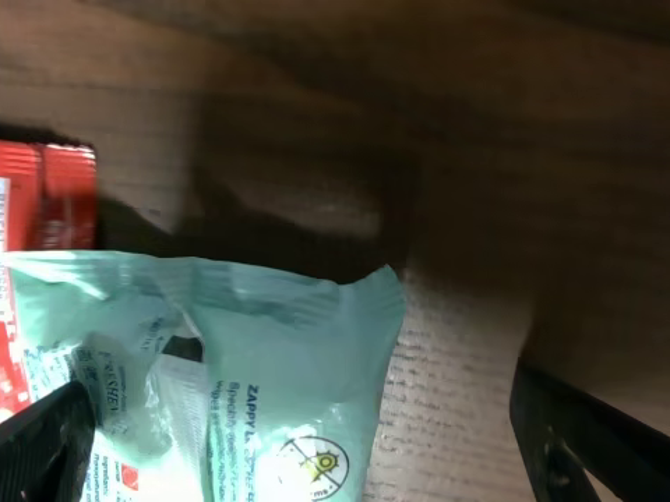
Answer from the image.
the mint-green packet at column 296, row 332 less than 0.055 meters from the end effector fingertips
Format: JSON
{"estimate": true}
